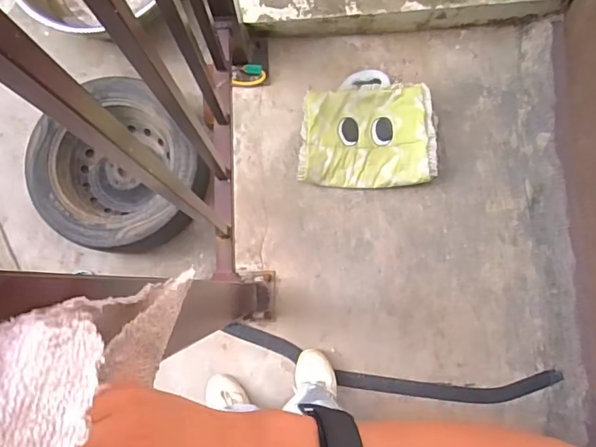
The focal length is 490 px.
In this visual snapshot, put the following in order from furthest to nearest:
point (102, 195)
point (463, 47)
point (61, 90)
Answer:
point (102, 195), point (463, 47), point (61, 90)

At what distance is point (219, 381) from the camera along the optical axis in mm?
1313

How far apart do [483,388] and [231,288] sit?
2.422ft

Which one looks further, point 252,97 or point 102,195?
point 102,195

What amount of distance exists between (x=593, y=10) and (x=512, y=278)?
29.02 inches

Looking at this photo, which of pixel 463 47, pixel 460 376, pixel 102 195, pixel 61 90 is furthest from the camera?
pixel 102 195

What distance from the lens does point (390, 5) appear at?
1.393 meters

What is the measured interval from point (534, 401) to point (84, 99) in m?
1.364

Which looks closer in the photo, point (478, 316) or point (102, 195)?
point (478, 316)

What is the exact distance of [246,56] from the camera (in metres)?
1.482

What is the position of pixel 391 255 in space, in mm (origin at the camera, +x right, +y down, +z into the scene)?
(265, 92, 1404)

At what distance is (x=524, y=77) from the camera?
4.874 feet

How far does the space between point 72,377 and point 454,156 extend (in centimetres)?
141.1

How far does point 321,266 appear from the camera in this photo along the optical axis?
1.405 metres

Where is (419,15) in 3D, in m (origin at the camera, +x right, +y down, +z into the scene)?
(0.352, -0.599, 1.425)

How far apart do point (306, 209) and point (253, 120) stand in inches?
12.10

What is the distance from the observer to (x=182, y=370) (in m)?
1.325

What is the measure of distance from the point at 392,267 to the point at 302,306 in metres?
0.277

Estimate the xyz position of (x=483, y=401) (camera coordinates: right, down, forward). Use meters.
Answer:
(0.501, 0.479, 1.334)

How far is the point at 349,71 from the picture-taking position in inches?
60.14

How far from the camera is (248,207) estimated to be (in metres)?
1.435

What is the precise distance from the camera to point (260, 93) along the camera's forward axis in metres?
1.468

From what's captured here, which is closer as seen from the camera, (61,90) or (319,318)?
(61,90)
